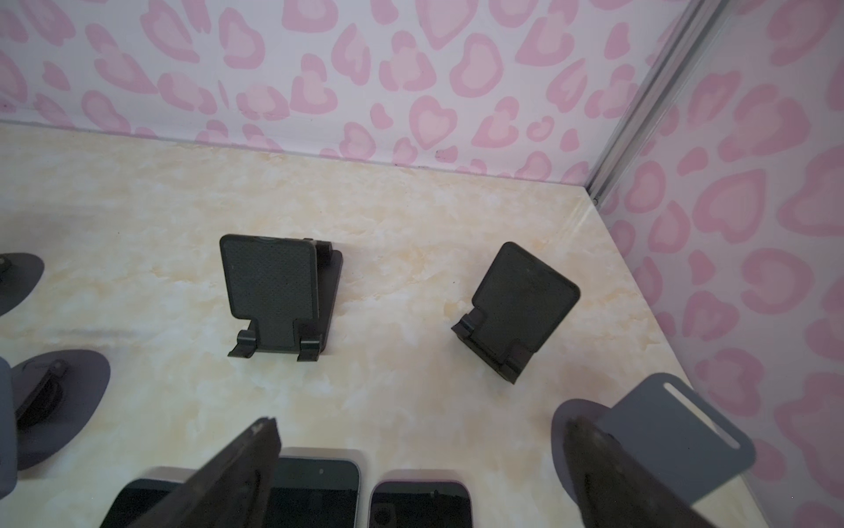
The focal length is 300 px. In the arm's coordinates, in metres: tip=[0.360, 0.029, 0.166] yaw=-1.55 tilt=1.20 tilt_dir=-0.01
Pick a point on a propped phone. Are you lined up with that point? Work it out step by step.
Propped phone: at (409, 503)
Going straight down, the gripper lands at: (396, 495)
Offset right in the image ≈ 0.009 m
Offset up in the image ≈ -0.004 m
Image right, in the arm's axes = (cos(yaw), sin(yaw)) = (cos(-1.55), sin(-1.55)) = (0.021, -1.000)
Image up, in the arm's axes = (-sin(yaw), cos(yaw)) = (1.000, 0.021)
Move = offset right × image right + offset up × image up = 0.009 × (0.021, -1.000) + (-0.004) × (1.000, 0.021) = (-0.004, -0.009) m
New position = tip + move = (0.360, 0.029) + (-0.004, -0.009) = (0.356, 0.020) m
Distance to move = √((-0.004)² + (-0.009)²) = 0.010 m
Lined up (within 0.02 m)? 0.010 < 0.02, so yes
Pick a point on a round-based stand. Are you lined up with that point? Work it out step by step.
Round-based stand: at (576, 408)
Going straight down, the gripper lands at: (396, 495)
Offset right in the image ≈ 0.158 m
Offset up in the image ≈ 0.061 m
Image right, in the arm's axes = (cos(yaw), sin(yaw)) = (cos(-1.55), sin(-1.55)) = (0.021, -1.000)
Image up, in the arm's axes = (-sin(yaw), cos(yaw)) = (1.000, 0.021)
Move = offset right × image right + offset up × image up = 0.158 × (0.021, -1.000) + 0.061 × (1.000, 0.021) = (0.064, -0.157) m
New position = tip + move = (0.360, 0.029) + (0.064, -0.157) = (0.424, -0.128) m
Distance to move = √(0.064² + (-0.157)²) = 0.170 m
Lined up (within 0.02 m)? 0.170 ≥ 0.02, so no
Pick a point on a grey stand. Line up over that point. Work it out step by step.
Grey stand: at (660, 433)
Going straight down, the gripper lands at: (396, 495)
Offset right in the image ≈ 0.158 m
Offset up in the image ≈ 0.022 m
Image right, in the arm's axes = (cos(yaw), sin(yaw)) = (cos(-1.55), sin(-1.55)) = (0.021, -1.000)
Image up, in the arm's axes = (-sin(yaw), cos(yaw)) = (1.000, 0.021)
Move = offset right × image right + offset up × image up = 0.158 × (0.021, -1.000) + 0.022 × (1.000, 0.021) = (0.025, -0.158) m
New position = tip + move = (0.360, 0.029) + (0.025, -0.158) = (0.385, -0.129) m
Distance to move = √(0.025² + (-0.158)²) = 0.160 m
Lined up already (within 0.02 m)? 0.160 ≥ 0.02, so no
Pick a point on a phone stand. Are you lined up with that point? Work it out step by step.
Phone stand: at (523, 299)
Going straight down, the gripper lands at: (396, 495)
Offset right in the image ≈ 0.096 m
Offset up in the image ≈ 0.116 m
Image right, in the arm's axes = (cos(yaw), sin(yaw)) = (cos(-1.55), sin(-1.55)) = (0.021, -1.000)
Image up, in the arm's axes = (-sin(yaw), cos(yaw)) = (1.000, 0.021)
Move = offset right × image right + offset up × image up = 0.096 × (0.021, -1.000) + 0.116 × (1.000, 0.021) = (0.118, -0.094) m
New position = tip + move = (0.360, 0.029) + (0.118, -0.094) = (0.478, -0.065) m
Distance to move = √(0.118² + (-0.094)²) = 0.151 m
Lined up (within 0.02 m)? 0.151 ≥ 0.02, so no
